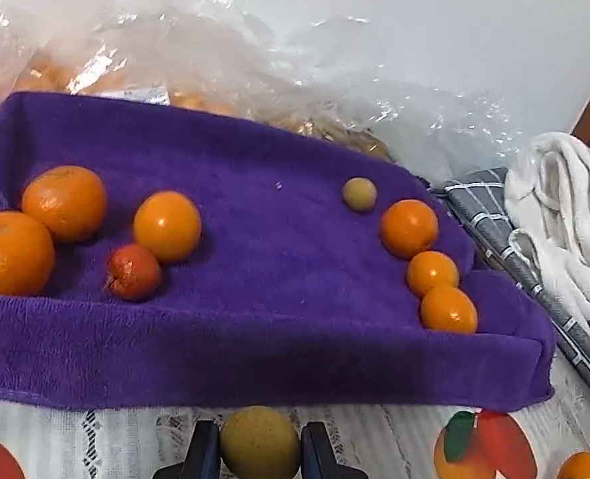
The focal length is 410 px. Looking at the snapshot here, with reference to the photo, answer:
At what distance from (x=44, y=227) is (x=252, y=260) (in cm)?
10.9

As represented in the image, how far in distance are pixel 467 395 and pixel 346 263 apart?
0.107 metres

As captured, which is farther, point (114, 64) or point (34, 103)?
point (114, 64)

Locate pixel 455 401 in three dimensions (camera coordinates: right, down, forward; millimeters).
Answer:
(85, 80, 191)

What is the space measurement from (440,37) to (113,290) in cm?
45.7

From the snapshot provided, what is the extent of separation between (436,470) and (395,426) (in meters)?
0.029

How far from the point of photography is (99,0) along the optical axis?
0.965 ft

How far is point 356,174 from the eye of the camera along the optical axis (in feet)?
1.122

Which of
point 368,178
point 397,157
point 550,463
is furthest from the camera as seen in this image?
point 397,157

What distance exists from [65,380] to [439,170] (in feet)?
1.393

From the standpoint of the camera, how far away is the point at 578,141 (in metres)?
0.371

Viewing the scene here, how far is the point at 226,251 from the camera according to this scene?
216 mm

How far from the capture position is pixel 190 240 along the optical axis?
0.604 ft

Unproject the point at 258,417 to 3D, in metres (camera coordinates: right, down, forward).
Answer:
(-0.010, 0.049, 0.107)

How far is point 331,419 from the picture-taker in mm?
156

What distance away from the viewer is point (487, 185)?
16.64 inches

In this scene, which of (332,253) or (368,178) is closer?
(332,253)

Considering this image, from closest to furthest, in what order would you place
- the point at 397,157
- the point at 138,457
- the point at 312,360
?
the point at 138,457
the point at 312,360
the point at 397,157

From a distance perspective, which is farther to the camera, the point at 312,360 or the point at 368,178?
the point at 368,178

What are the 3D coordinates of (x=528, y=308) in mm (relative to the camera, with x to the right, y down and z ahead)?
(153, 37, 236)

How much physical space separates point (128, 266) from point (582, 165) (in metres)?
0.428

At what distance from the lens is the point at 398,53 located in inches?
17.14

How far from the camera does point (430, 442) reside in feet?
0.547
